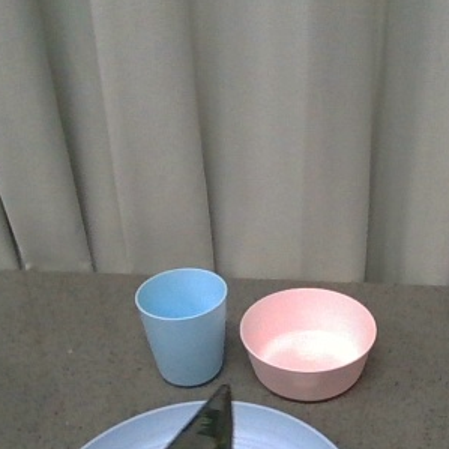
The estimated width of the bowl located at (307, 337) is 11cm.
